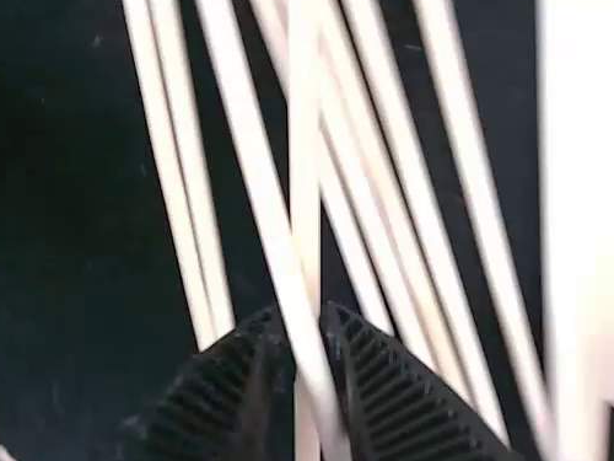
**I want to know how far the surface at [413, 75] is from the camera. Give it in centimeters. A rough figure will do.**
14 centimetres

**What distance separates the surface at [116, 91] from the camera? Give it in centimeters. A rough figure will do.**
14 centimetres

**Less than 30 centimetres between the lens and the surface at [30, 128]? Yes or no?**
yes

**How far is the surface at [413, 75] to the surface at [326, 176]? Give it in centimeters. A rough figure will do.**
3 centimetres

